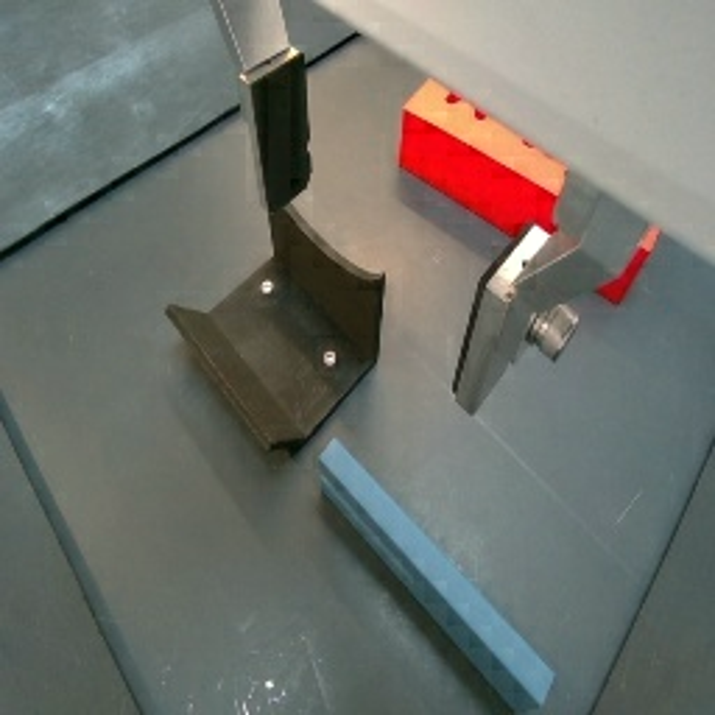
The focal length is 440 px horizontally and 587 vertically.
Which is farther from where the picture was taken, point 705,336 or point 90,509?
point 705,336

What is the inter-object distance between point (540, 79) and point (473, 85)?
12 mm

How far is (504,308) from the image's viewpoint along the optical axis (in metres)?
0.109

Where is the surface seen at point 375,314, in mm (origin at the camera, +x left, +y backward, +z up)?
(-18, -305, 23)

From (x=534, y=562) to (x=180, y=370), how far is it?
0.274 metres

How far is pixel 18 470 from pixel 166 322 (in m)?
0.126

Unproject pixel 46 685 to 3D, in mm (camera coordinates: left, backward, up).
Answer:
(153, -219, -125)

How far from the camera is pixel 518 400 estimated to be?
331mm

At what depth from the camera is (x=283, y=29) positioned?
14.8 centimetres

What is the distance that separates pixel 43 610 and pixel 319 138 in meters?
0.388

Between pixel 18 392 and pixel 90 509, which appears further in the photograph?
pixel 18 392

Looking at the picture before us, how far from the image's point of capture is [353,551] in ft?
0.921

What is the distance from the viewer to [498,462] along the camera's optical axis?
1.012 feet

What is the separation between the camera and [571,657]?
0.837 ft

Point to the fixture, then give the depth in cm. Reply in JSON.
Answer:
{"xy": [283, 339], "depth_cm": 34.3}

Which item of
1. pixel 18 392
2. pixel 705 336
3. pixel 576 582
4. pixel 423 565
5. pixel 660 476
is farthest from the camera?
pixel 705 336

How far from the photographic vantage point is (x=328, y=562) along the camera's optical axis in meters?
0.278

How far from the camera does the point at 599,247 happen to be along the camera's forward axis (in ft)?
0.293
